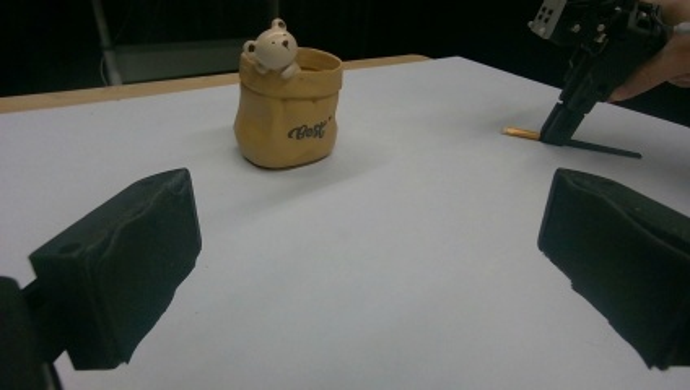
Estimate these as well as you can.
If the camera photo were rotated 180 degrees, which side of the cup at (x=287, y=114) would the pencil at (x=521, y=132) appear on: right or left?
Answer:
left
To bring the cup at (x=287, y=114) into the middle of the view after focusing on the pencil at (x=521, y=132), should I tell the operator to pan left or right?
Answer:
left
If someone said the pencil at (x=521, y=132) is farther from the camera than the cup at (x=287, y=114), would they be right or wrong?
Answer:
right
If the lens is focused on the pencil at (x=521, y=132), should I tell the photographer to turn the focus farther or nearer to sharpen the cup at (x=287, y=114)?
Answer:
nearer
